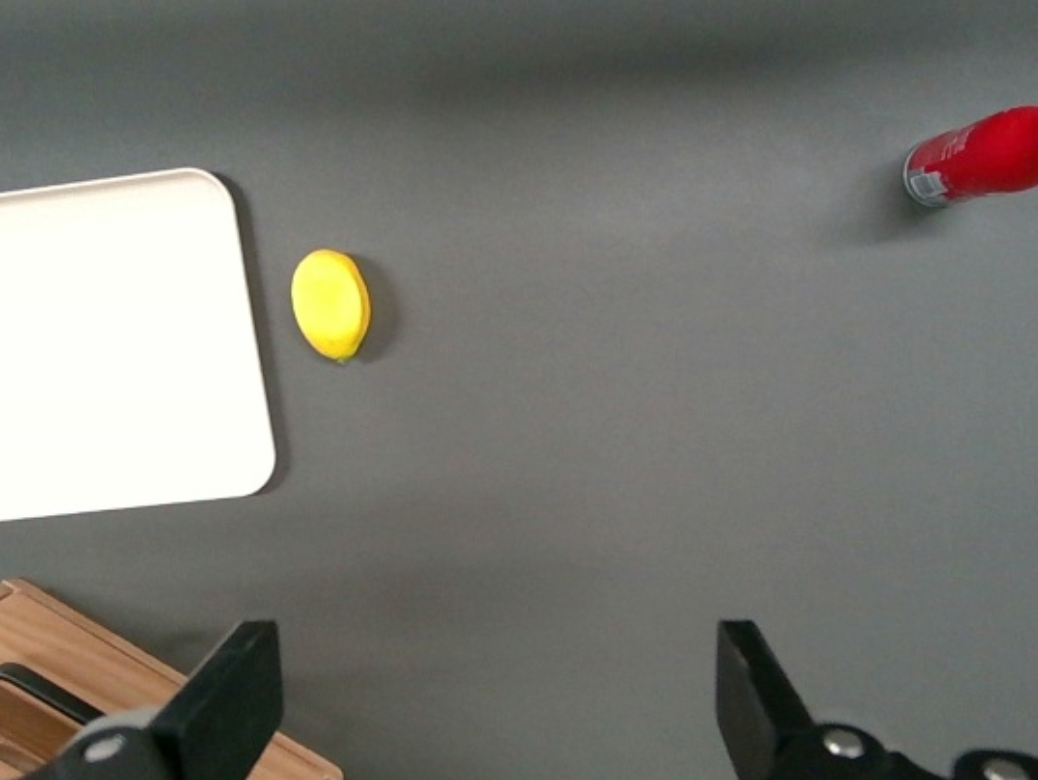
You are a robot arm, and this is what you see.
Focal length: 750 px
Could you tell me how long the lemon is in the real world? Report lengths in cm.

8.4 centimeters

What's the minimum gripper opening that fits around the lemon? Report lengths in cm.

5.8 centimeters

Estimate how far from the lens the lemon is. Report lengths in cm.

56.3 centimeters

